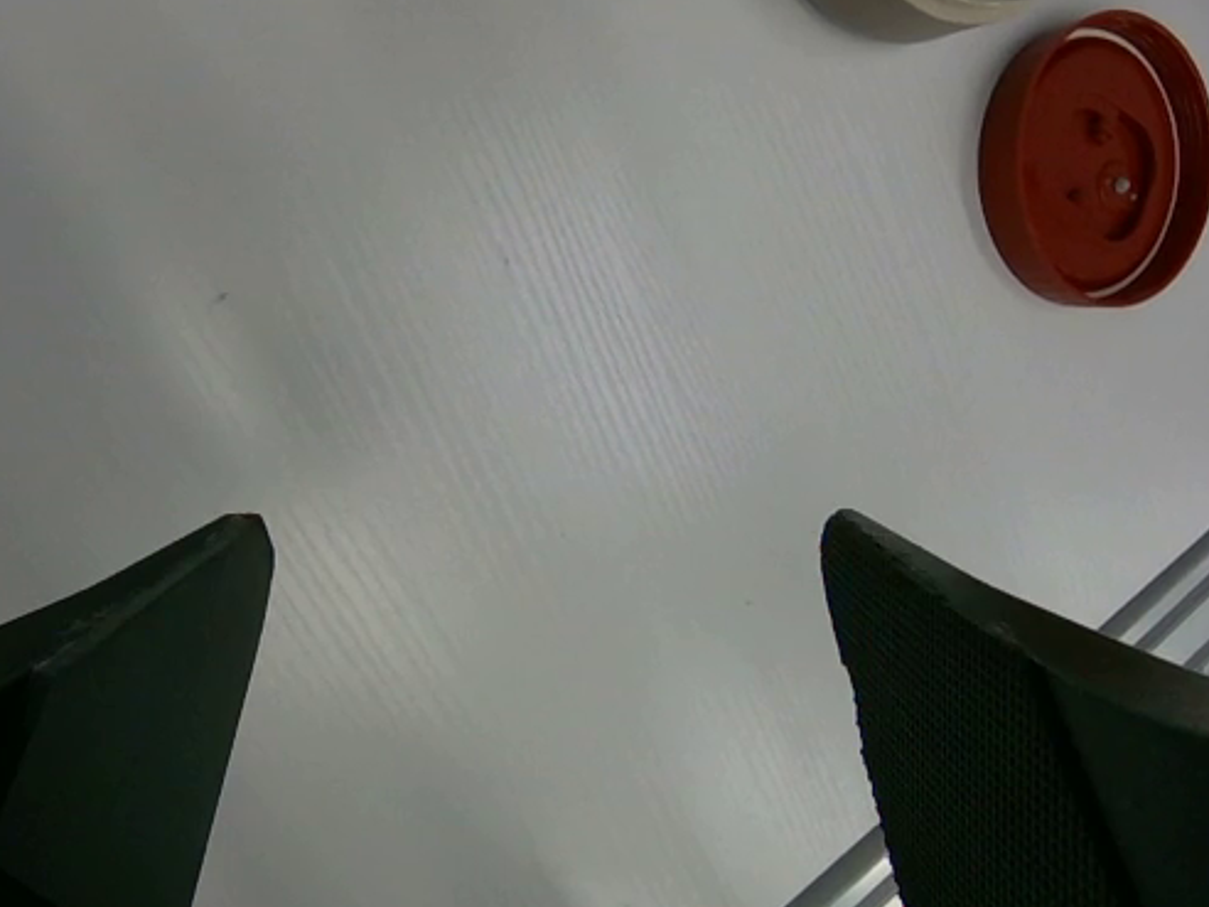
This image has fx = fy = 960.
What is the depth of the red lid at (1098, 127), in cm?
38.4
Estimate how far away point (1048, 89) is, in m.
0.377
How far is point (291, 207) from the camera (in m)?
0.274
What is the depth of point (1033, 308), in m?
0.393
